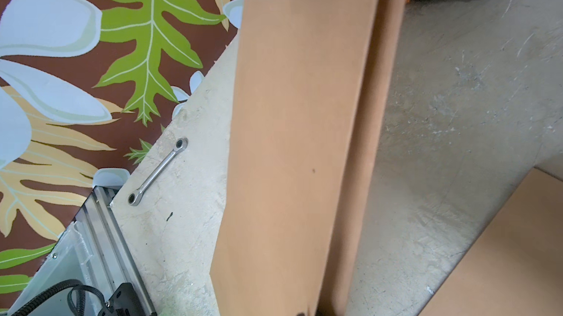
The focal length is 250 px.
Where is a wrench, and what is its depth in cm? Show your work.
Location: (135, 197)
Opposite edges: (129, 204), (186, 138)
Size in the image = √((186 − 129)² + (204 − 138)²) = 87 px
True size ≈ 14.8 cm
Depth = focal length × true size ÷ size in the image = 250 × 14.8 ÷ 87 = 42.5 cm
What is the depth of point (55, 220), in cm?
45.2
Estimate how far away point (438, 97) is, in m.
0.272
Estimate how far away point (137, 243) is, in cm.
39.4
